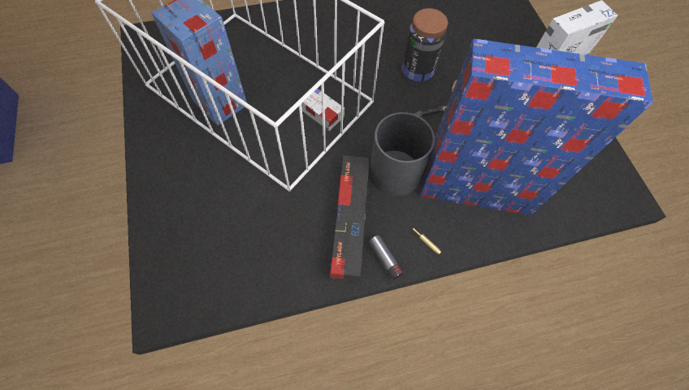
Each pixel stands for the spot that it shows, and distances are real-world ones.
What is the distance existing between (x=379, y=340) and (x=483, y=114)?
1126 millimetres

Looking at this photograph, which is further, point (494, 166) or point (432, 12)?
point (432, 12)

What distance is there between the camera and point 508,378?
140.7 cm

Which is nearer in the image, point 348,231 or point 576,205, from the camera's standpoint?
point 348,231

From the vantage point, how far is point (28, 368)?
1.387 metres

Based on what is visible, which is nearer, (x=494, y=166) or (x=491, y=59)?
(x=491, y=59)

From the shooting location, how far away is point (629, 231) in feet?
5.410

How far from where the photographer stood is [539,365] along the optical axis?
1.427 meters

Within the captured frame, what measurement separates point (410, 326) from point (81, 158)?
148.2 centimetres

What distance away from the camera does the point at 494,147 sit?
551 mm

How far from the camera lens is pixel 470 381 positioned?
1.400 m

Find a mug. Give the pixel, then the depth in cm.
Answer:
[402, 145], 72.9 cm

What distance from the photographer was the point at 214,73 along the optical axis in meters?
0.671

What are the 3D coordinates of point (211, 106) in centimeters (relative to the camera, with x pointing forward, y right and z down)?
(72.0, -22.8, -15.1)

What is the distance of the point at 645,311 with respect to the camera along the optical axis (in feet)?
4.969

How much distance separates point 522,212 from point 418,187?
17.6cm

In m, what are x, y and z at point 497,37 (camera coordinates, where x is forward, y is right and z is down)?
(0.879, 0.321, -0.330)

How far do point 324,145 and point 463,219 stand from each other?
26.6 centimetres

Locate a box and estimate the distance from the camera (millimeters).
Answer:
[350, 219], 654 millimeters
